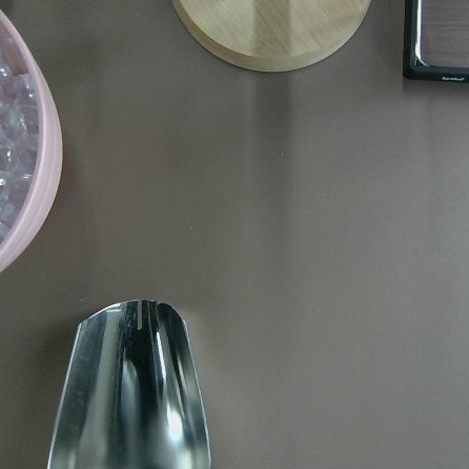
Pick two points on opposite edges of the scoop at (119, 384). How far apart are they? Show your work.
Actual size ≈ 8.3 cm
Edges: (64, 384), (197, 384)
Size in the image = 197 - 64 = 133 px
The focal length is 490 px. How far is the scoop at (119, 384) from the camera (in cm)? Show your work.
Distance from the camera = focal length · actual size / size in the image = 490 · 8.3 / 133 = 30.6 cm
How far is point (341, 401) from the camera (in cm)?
33.1
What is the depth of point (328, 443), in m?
0.328
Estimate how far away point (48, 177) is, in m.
0.268
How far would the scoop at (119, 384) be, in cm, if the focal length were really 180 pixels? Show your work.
Distance from the camera = focal length · actual size / size in the image = 180 · 8.3 / 133 = 11.2 cm
